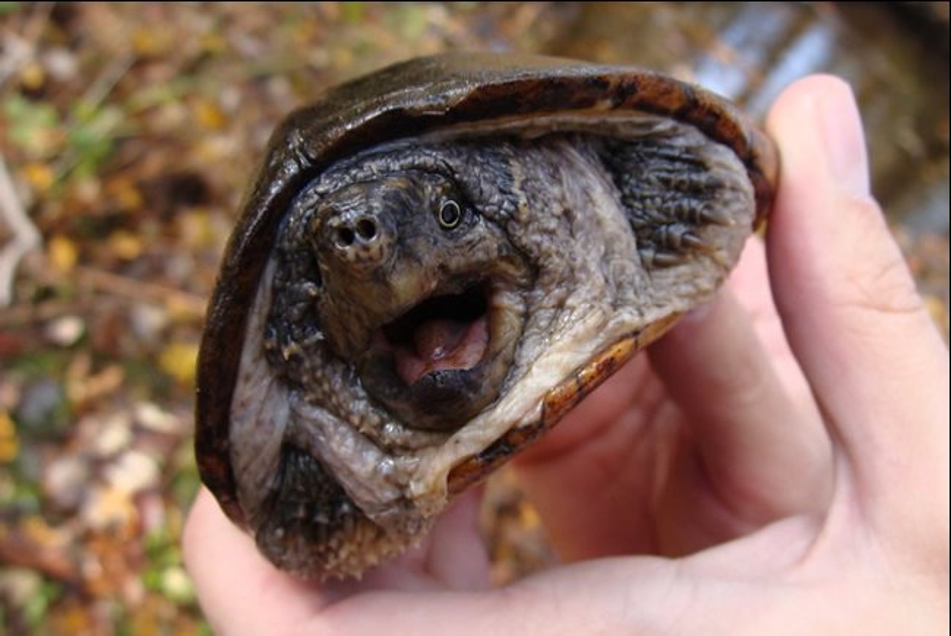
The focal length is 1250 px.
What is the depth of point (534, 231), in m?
0.156
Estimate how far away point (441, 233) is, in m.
0.148
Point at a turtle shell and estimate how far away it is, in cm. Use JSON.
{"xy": [420, 116], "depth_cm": 14.4}
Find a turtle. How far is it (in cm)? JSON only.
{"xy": [451, 285], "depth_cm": 15.2}
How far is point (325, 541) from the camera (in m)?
0.160
